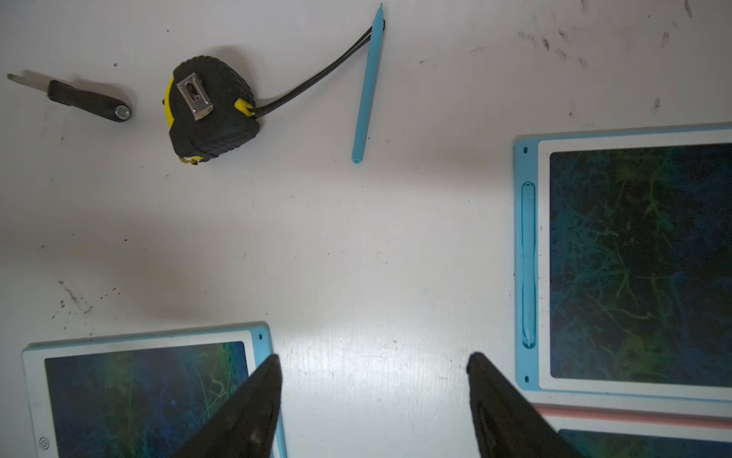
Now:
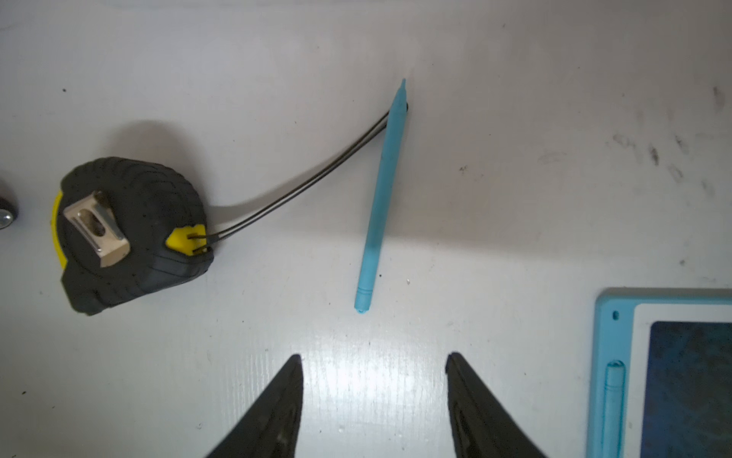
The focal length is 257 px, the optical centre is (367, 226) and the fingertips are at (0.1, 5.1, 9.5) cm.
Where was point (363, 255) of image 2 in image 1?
[357, 124]
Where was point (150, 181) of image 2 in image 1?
[226, 67]
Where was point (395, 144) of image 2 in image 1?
[377, 47]
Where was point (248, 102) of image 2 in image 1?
[284, 29]
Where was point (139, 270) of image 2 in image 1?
[218, 121]
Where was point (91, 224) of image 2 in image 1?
[191, 92]
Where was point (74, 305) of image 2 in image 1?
[176, 150]
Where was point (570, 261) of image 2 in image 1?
[494, 118]
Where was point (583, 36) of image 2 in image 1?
out of view
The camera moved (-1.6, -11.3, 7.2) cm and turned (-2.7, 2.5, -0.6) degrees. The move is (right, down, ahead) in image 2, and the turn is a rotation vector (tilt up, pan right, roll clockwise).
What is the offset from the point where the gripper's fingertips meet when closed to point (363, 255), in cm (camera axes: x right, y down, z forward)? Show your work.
In image 1: (357, 124)
Lens distortion: small, but non-square pixels can throw off triangulation
Estimated depth ≈ 14.8 cm
Right of the camera = (x - centre x) * depth / focal length = (363 - 367) * 14.8 / 257 = -0.2 cm
Down from the camera = (y - centre y) * depth / focal length = (255 - 226) * 14.8 / 257 = 1.7 cm
From the fingertips = (right, down, depth) - fingertips = (-0.2, 1.7, 14.8) - (0.1, 5.1, 9.5) = (-0.3, -3.4, 5.3) cm
Is that point where the fingertips would close? no
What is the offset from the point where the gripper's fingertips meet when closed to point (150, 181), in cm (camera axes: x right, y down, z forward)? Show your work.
In image 1: (226, 67)
Lens distortion: small, but non-square pixels can throw off triangulation
Estimated depth ≈ 12.9 cm
Right of the camera ≈ -11.0 cm
Down from the camera ≈ -2.1 cm
From the fingertips = (right, down, depth) - fingertips = (-11.0, -2.1, 12.9) - (0.1, 5.1, 9.5) = (-11.1, -7.2, 3.4) cm
Is that point where the fingertips would close? no
